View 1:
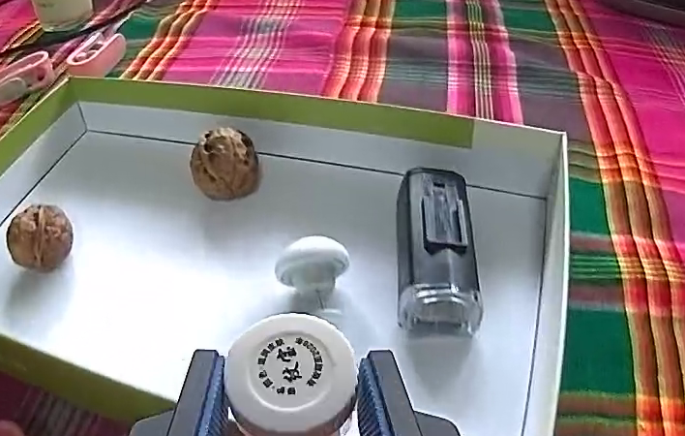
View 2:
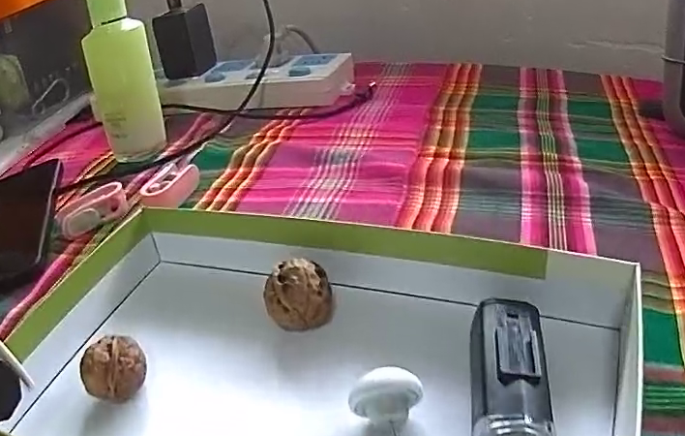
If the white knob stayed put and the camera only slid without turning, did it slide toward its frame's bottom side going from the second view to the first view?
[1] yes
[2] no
1
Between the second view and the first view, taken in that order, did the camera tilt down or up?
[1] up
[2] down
2
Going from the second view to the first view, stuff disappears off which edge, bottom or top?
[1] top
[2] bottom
1
